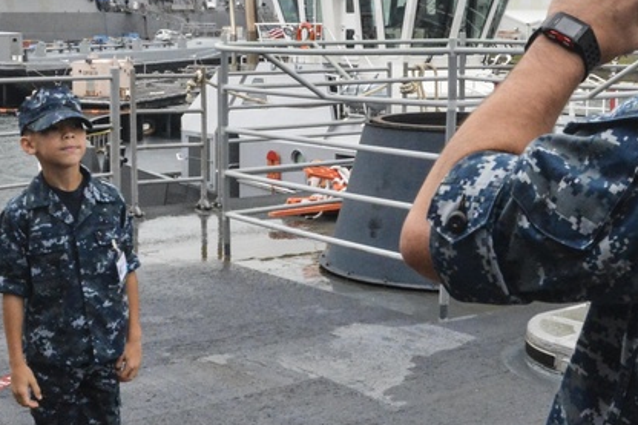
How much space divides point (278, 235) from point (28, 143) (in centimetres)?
572

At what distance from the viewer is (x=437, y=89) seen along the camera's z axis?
1677 centimetres

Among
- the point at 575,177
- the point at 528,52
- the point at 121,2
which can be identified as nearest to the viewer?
the point at 575,177

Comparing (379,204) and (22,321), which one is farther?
(379,204)

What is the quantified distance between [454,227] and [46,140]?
2809 millimetres

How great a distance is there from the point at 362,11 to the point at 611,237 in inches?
812

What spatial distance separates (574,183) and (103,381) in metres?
2.86

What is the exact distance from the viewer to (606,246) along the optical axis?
3.70 ft

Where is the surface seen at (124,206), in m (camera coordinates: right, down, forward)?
(-0.62, -0.02, 4.03)

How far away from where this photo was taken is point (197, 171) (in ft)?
72.0

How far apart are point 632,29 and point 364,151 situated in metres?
5.99

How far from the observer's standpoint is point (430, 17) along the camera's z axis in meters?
20.9

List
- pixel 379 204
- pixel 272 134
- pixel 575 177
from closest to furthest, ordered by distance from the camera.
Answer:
pixel 575 177
pixel 379 204
pixel 272 134

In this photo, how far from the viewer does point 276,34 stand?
26360mm

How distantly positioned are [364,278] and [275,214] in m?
3.41

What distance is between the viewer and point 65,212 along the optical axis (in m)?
3.85

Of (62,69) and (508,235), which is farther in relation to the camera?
(62,69)

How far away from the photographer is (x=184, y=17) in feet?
264

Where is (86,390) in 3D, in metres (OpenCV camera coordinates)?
(-0.70, 0.54, 3.82)

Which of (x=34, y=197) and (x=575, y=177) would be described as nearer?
(x=575, y=177)

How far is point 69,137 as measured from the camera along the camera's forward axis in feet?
12.6

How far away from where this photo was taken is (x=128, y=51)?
195ft

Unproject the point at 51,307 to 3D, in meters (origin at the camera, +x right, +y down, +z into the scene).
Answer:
(-0.80, 0.28, 3.79)
